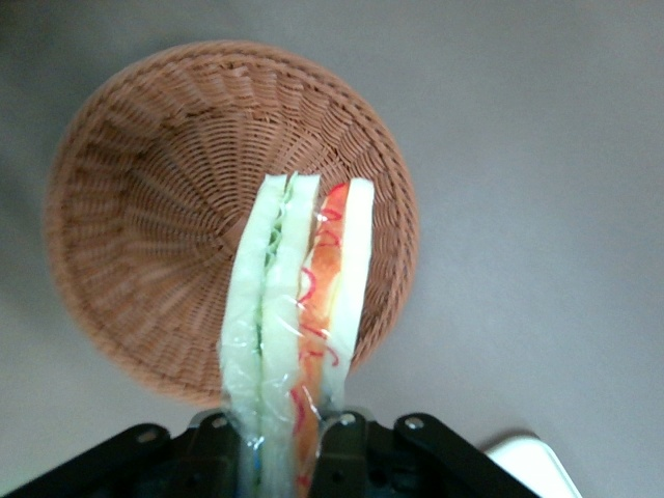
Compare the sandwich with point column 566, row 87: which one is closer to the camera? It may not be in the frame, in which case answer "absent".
The sandwich.
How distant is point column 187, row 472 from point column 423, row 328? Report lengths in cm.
32.5 cm.
